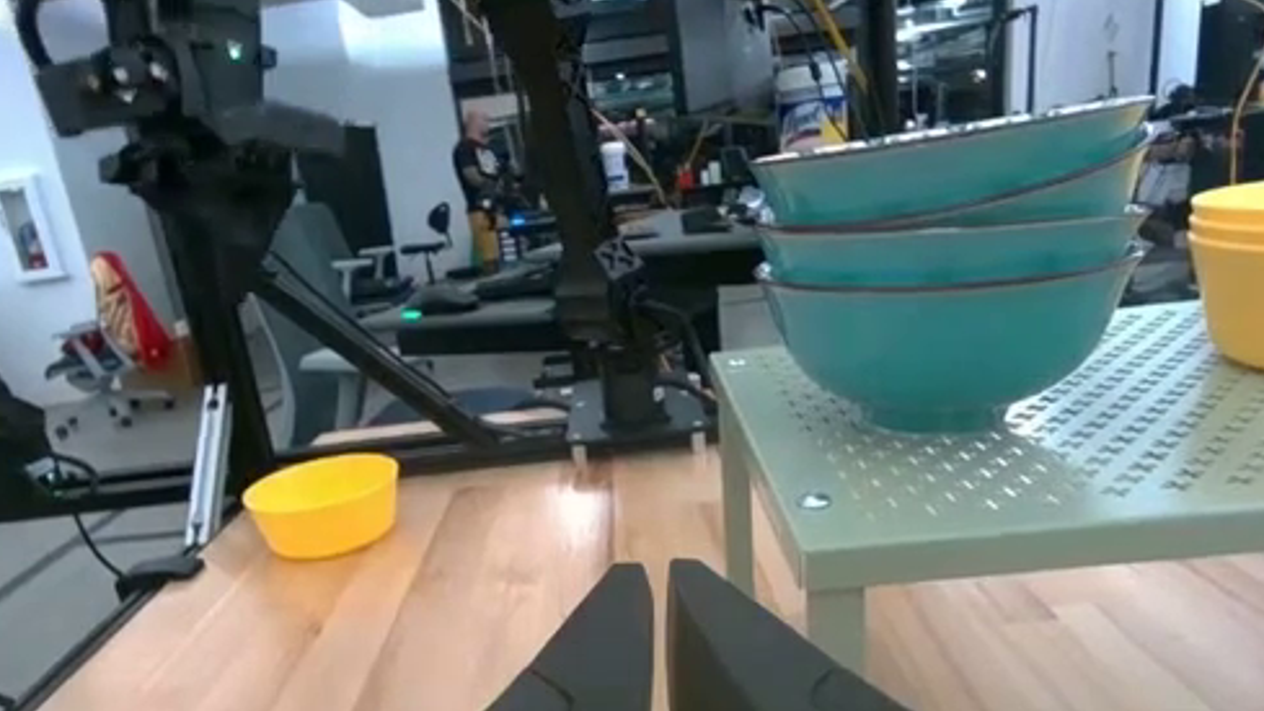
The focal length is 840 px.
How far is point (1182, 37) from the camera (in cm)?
432.9
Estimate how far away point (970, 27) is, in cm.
475.0
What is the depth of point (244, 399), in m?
0.762
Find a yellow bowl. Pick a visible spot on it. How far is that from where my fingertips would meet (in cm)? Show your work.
Where the fingertips would meet: at (661, 594), depth ≈ 10.9 cm
Yellow bowl: at (314, 520), depth ≈ 61.2 cm
Ahead = object depth - fingertip depth = 61.2 - 10.9 = 50.3 cm
Right of the fingertips ≈ -20.5 cm
Down from the fingertips ≈ 3.2 cm
Distance = √(ahead² + right² + down²) = √(50.3² + (-20.5)² + 3.2²) = 54.4 cm
